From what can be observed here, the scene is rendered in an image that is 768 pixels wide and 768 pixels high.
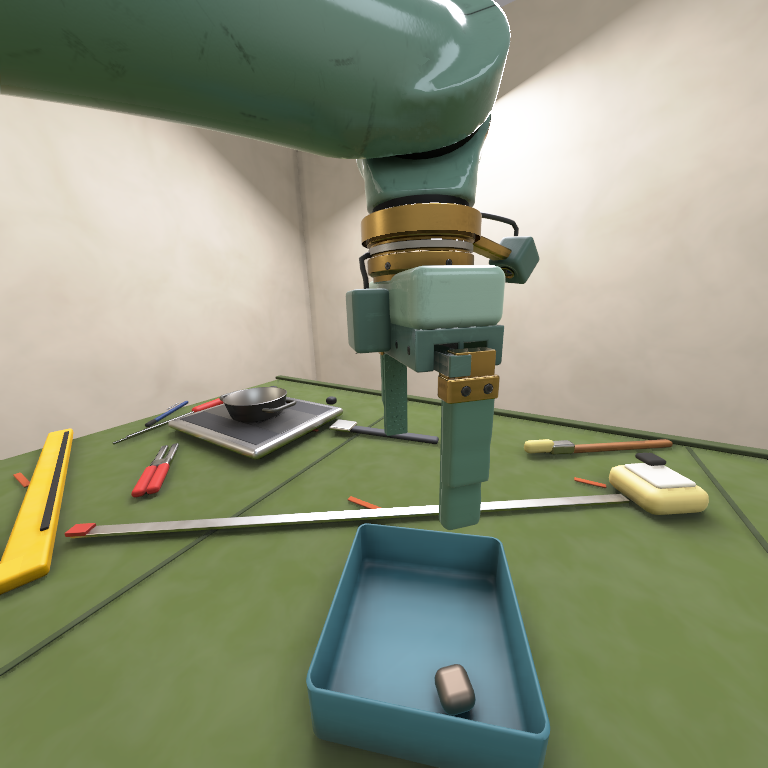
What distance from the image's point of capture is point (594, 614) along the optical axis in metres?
0.299

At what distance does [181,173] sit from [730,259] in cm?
306.0

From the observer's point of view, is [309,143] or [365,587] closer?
[309,143]

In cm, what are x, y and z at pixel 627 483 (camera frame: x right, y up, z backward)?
(37.4, -15.3, -45.7)

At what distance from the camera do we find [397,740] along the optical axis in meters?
0.200

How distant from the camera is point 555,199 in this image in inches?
68.81

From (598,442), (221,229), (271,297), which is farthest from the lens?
(271,297)

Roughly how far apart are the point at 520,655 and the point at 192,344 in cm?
232.3

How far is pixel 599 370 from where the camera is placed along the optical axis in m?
1.845

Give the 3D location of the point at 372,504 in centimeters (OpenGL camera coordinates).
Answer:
(-1.8, -18.6, -46.1)

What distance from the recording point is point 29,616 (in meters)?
0.310

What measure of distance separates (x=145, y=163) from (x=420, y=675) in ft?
8.182

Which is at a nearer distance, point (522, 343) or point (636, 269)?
point (636, 269)

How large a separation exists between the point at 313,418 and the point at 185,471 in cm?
27.4

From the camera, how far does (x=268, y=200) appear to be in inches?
93.79

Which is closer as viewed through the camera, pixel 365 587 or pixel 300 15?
pixel 300 15

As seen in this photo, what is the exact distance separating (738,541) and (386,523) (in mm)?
453

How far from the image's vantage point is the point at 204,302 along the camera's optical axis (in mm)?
2054

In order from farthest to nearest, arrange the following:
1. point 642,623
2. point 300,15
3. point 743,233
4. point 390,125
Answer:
1. point 743,233
2. point 642,623
3. point 390,125
4. point 300,15

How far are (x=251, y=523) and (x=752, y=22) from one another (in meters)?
2.607

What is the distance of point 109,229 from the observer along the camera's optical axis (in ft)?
5.222

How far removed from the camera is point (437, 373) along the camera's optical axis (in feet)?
7.877

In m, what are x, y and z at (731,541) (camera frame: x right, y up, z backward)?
(0.446, -0.202, -0.382)
